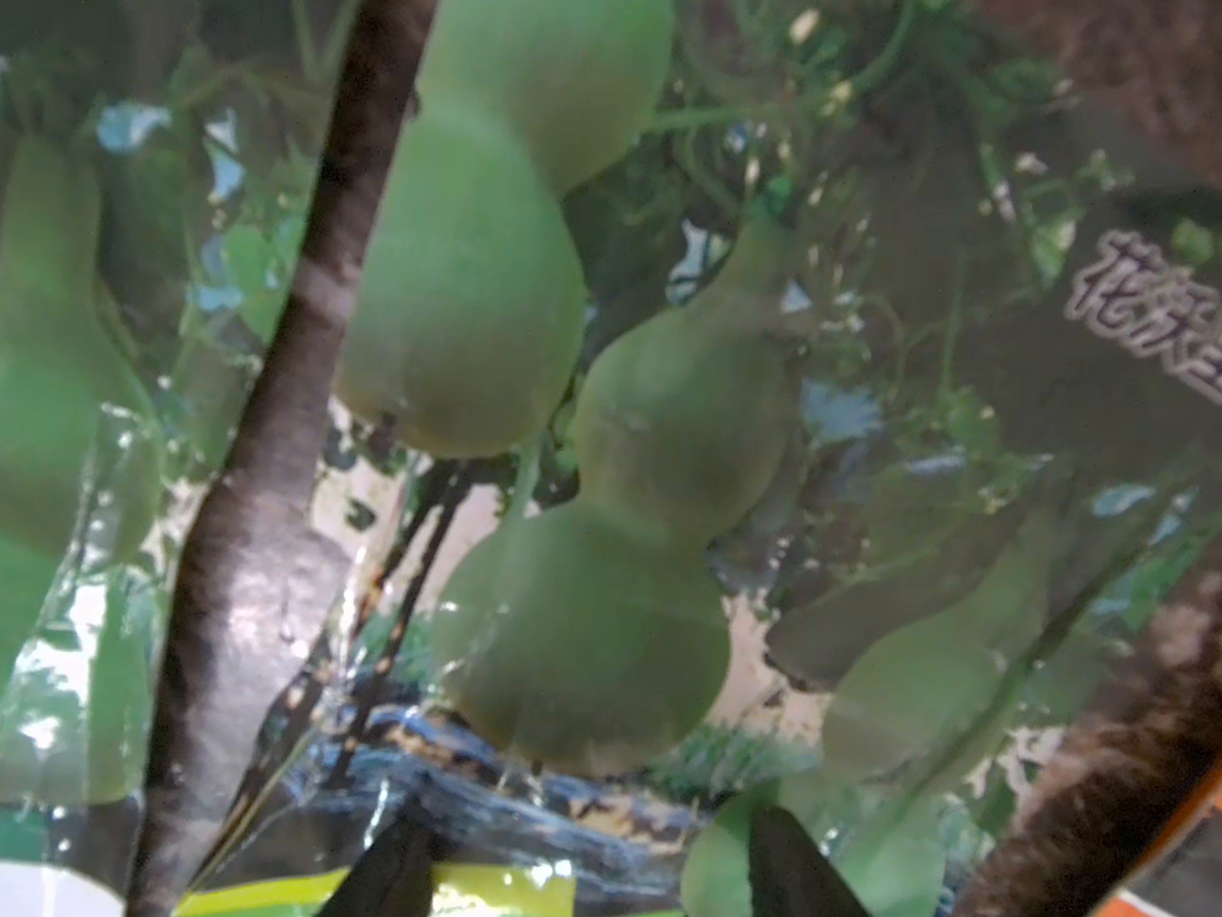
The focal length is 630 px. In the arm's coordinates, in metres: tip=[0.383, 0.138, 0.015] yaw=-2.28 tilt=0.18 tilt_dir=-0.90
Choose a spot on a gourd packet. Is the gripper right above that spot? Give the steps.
Gourd packet: at (826, 375)
Spot straight below the gripper: (590, 848)
Error right in the picture ≈ 0.028 m
Error up in the picture ≈ 0.066 m
Picture right, in the arm's axes = (cos(yaw), sin(yaw)) = (cos(-2.28), sin(-2.28)) = (-0.651, -0.759)
Picture up, in the arm's axes = (-sin(yaw), cos(yaw)) = (0.759, -0.651)
Move = error right · picture right + error up · picture up = 0.028 · (-0.651, -0.759) + 0.066 · (0.759, -0.651) = (0.032, -0.064) m
Goal = tip + move = (0.383, 0.138) + (0.032, -0.064) = (0.415, 0.074) m
Length of the move = √(0.032² + (-0.064)²) = 0.072 m
Lined up (within 0.02 m)? 0.072 ≥ 0.02, so no
